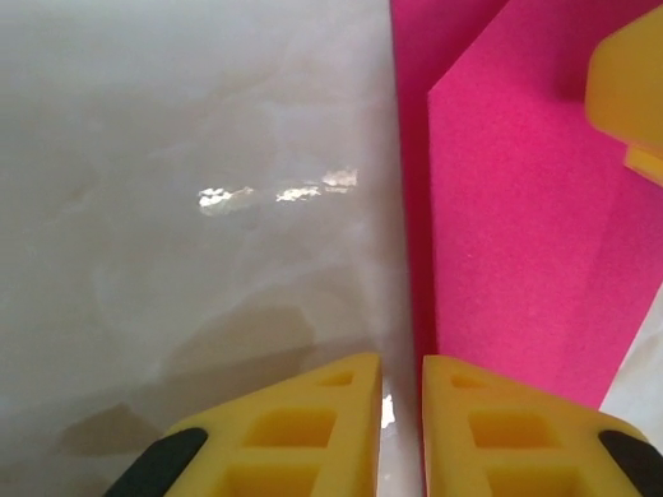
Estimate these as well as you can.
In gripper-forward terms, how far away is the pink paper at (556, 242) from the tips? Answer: 36 millimeters along the approach axis.
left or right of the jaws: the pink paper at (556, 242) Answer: Right, no doubt.
